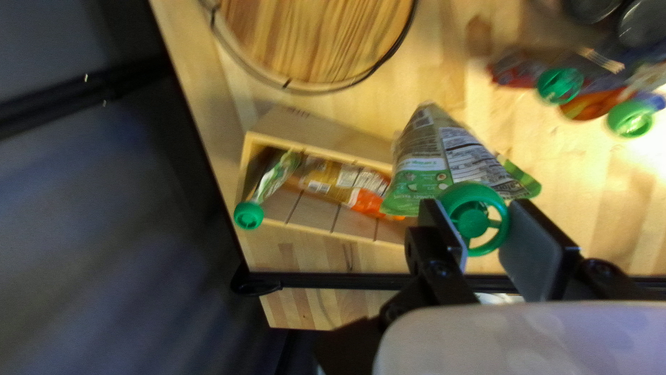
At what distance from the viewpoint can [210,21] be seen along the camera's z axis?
46.7 centimetres

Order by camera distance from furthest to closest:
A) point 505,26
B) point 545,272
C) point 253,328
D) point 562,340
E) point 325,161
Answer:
1. point 253,328
2. point 325,161
3. point 505,26
4. point 545,272
5. point 562,340

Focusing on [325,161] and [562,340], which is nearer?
[562,340]

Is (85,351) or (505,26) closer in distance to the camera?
(505,26)

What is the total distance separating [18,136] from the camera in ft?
1.533

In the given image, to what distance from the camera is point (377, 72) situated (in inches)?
18.05

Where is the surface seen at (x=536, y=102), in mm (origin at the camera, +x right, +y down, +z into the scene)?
(247, -111, 439)

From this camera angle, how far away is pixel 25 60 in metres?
0.484

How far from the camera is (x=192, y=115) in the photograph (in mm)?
548

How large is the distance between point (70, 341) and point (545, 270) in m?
0.606

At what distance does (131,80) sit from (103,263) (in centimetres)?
31.2

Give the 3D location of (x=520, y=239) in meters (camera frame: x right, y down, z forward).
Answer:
(0.076, 0.018, 0.146)

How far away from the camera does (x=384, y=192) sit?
524 mm

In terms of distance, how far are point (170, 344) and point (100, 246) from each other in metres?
0.237

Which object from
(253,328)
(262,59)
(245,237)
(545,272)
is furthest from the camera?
(253,328)

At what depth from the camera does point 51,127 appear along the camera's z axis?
0.505m

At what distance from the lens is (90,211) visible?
0.548 metres

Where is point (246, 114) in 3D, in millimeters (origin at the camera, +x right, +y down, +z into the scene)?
(-122, -116, 525)

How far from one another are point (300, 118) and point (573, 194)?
37.9 centimetres

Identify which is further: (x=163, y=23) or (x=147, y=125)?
(x=147, y=125)

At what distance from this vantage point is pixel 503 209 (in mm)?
154

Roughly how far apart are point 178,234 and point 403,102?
50.5 cm

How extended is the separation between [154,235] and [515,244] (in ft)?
2.129
